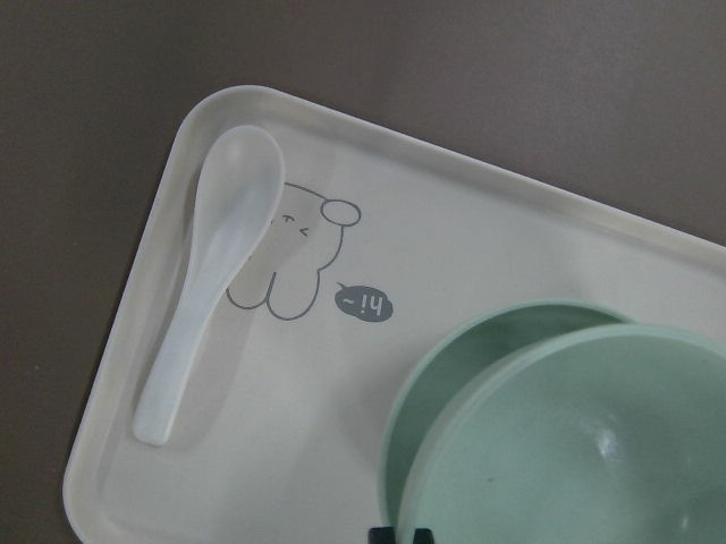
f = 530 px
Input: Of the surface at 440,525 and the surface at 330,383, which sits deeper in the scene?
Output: The surface at 330,383.
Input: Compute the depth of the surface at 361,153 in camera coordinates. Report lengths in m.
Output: ~0.250 metres.
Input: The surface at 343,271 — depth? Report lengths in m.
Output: ~0.250 metres.
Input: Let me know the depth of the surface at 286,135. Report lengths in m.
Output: ~0.246 metres.
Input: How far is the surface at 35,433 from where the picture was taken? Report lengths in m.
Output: ~0.238 metres.
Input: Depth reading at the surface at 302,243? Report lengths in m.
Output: ~0.248 metres.
